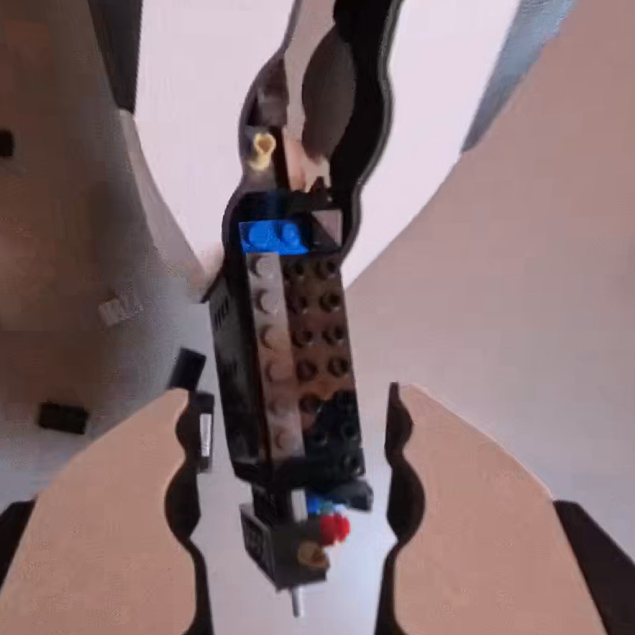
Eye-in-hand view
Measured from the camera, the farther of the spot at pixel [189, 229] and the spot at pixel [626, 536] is the spot at pixel [626, 536].
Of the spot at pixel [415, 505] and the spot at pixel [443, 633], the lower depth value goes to the spot at pixel [443, 633].
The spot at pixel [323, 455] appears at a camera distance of 5.5 inches.
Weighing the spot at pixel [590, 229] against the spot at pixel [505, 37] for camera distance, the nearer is the spot at pixel [505, 37].
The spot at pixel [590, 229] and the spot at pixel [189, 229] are 9.7 inches apart.
